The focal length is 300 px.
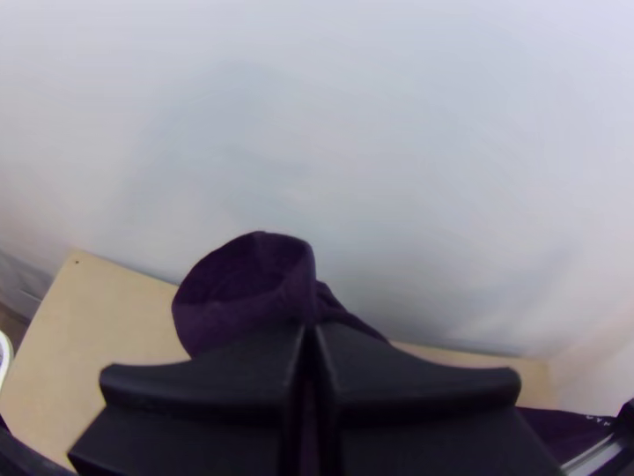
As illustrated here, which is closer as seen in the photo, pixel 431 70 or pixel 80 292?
pixel 431 70

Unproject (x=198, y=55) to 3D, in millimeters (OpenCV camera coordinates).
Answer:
(-114, -179, 243)

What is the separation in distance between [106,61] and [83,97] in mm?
61

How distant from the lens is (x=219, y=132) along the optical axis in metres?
0.308

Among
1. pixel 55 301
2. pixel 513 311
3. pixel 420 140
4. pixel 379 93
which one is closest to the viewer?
pixel 379 93

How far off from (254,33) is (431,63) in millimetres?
171

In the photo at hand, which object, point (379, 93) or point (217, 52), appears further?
point (379, 93)

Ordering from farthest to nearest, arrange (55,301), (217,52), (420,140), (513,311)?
(513,311), (55,301), (420,140), (217,52)

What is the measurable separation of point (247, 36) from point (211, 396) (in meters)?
0.291

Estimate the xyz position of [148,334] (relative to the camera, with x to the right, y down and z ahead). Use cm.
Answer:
(-26.0, 14.8, 40.1)

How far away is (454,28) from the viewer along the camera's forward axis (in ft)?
0.711

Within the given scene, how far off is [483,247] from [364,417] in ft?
1.511

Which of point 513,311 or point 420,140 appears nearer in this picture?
point 420,140

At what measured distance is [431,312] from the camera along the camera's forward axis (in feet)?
1.787

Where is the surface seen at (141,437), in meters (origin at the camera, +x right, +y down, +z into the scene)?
(-0.026, 0.030, 0.032)

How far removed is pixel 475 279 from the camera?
479mm

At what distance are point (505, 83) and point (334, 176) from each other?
23.0 cm

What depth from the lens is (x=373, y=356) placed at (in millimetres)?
61

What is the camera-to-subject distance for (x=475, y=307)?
0.534m

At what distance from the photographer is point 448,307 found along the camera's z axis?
532 mm

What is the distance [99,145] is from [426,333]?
2.204 feet

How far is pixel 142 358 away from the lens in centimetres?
37.2

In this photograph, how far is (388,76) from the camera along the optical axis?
0.854 feet
